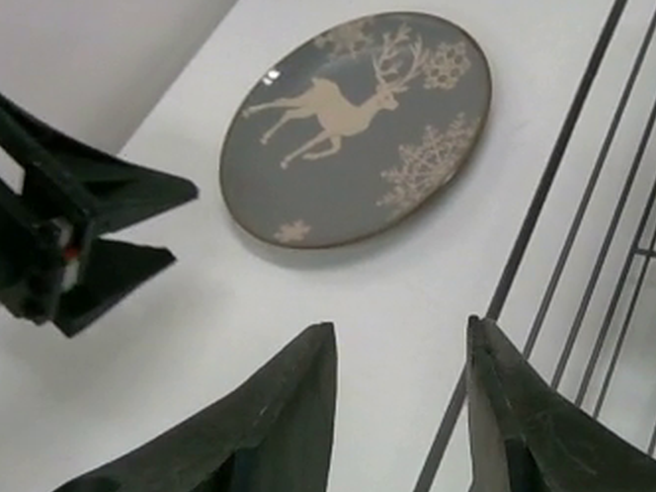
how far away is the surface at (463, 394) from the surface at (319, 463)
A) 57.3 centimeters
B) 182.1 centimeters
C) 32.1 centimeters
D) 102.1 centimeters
C
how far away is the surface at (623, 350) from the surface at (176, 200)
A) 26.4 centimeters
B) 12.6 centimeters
A
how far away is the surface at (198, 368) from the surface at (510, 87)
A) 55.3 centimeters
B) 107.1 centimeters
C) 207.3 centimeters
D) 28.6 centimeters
D
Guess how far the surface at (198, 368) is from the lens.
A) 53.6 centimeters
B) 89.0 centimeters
A
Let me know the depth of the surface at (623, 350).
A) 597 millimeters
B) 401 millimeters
B
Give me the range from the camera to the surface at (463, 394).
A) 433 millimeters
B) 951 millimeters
A
